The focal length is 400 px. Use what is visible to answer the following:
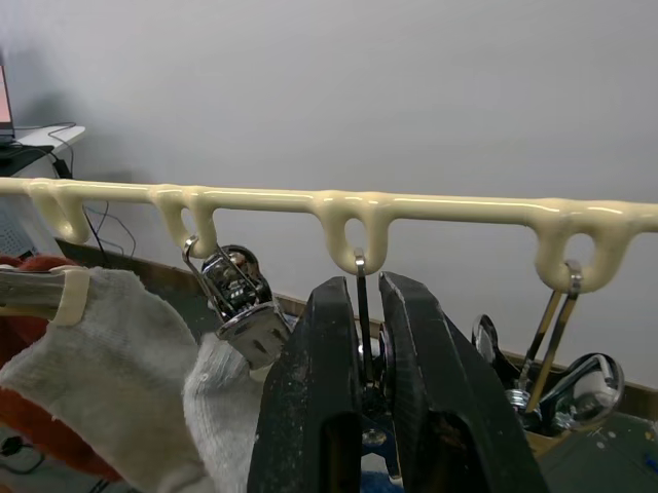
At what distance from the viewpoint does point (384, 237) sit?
118mm

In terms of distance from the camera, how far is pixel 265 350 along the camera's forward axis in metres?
0.130

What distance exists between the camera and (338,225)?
0.389 ft

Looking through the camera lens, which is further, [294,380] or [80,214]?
[80,214]

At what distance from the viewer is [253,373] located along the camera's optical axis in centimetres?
13.4

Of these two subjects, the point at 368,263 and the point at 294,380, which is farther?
the point at 368,263

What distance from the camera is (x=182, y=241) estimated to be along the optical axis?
0.135 m

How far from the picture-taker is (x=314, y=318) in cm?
7.7

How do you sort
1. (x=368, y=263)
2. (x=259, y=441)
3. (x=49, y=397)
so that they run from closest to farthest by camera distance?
(x=259, y=441)
(x=368, y=263)
(x=49, y=397)

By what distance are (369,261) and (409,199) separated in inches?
0.89

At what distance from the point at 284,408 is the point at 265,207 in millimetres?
76

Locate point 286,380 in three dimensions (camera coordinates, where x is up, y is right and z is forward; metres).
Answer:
(-0.023, -0.007, 0.066)

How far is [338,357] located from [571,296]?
102 mm

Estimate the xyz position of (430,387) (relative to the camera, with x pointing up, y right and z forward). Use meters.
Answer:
(-0.022, 0.015, 0.061)

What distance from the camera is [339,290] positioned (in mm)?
88

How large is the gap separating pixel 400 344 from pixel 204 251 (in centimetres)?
8.1

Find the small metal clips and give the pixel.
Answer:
(363, 376)

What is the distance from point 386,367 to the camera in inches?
3.16
